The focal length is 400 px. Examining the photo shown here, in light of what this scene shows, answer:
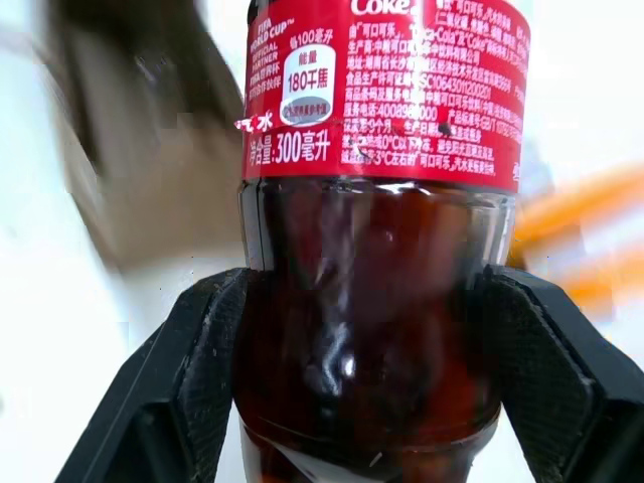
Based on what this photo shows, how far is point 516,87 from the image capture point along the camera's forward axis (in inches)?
3.30

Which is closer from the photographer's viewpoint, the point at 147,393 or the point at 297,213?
the point at 147,393

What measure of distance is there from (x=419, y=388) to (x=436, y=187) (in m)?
0.04

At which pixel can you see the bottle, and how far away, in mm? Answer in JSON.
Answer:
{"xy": [374, 253], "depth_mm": 76}

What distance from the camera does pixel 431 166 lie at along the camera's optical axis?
2.89 inches

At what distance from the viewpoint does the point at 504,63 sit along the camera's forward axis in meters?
0.08

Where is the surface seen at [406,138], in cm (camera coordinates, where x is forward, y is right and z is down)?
(7.3, 1.6, -1.9)

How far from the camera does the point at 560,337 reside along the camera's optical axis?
0.212 feet

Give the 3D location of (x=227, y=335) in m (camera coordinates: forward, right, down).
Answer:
(0.083, -0.019, 0.020)

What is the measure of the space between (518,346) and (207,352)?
59 mm

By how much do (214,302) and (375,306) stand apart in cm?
3.1

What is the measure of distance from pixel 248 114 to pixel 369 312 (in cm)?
5.2

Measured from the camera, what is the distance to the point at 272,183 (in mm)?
83

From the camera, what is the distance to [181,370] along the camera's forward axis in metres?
0.06

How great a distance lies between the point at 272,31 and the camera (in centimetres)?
8.1

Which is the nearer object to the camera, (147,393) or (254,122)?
(147,393)

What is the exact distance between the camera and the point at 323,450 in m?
0.07
